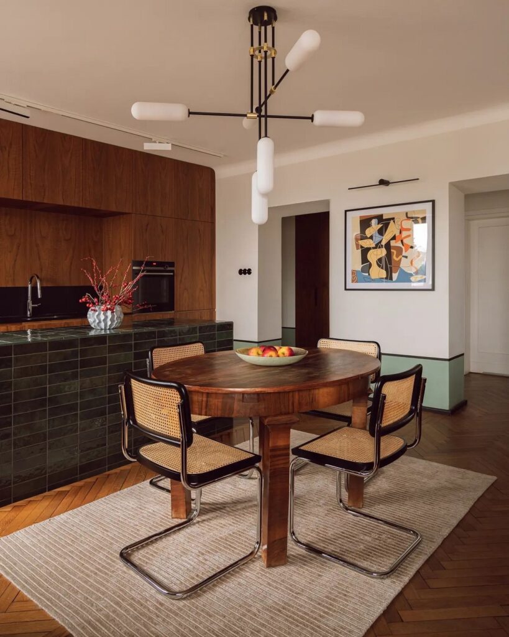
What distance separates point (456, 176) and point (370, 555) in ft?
11.1

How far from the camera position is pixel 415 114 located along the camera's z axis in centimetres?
414

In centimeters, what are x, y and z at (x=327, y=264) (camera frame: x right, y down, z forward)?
(117, -85, 763)

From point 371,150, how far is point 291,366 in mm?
3164

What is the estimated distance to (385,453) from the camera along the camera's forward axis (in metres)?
2.17

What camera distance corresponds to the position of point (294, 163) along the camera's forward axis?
17.6 ft

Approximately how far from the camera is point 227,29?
9.09 feet

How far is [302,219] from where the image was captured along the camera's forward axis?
7.78m

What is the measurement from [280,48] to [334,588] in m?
2.99

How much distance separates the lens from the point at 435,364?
4.48 metres

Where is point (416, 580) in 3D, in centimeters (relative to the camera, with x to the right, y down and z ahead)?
(68, 110, 201)

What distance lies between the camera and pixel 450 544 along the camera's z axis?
2.29 metres

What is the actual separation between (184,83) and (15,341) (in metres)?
2.20

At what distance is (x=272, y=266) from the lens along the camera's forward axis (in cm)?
598

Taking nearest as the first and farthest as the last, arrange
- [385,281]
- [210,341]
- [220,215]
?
[210,341] → [385,281] → [220,215]

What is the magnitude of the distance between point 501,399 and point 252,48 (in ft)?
14.2

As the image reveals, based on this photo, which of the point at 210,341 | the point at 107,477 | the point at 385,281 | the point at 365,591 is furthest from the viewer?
the point at 385,281

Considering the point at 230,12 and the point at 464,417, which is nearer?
the point at 230,12

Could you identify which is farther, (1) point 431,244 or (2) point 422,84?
(1) point 431,244

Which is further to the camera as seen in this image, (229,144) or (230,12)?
(229,144)

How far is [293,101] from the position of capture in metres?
3.85

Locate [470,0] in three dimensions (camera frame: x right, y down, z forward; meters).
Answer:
(1.12, -1.64, 2.49)

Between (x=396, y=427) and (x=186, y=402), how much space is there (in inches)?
38.1
